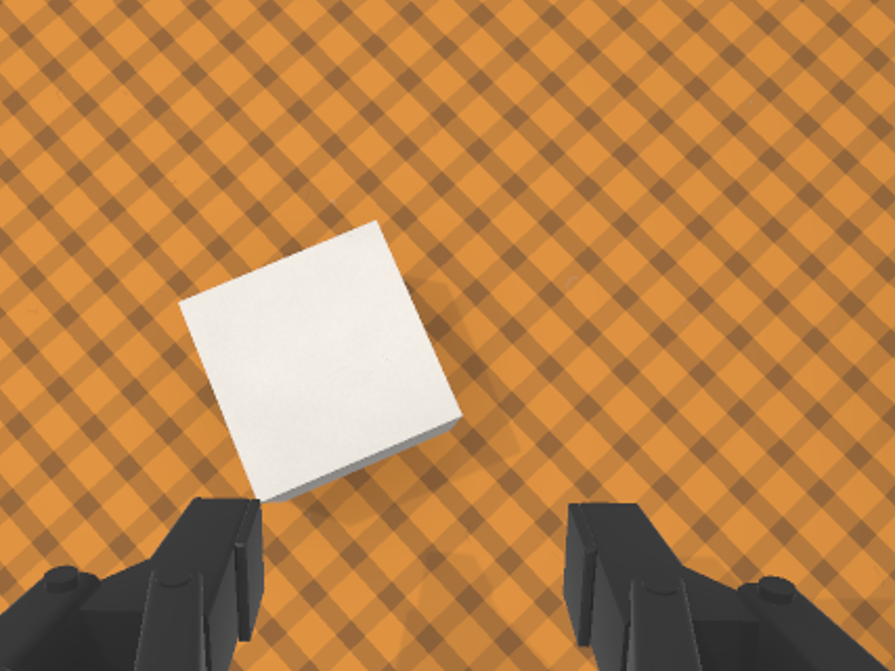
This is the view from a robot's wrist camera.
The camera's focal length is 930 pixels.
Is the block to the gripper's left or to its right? left
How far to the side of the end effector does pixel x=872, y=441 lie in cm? right: 13.1
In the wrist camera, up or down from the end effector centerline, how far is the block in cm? up: 1.0
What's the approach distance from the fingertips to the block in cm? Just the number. 6.8
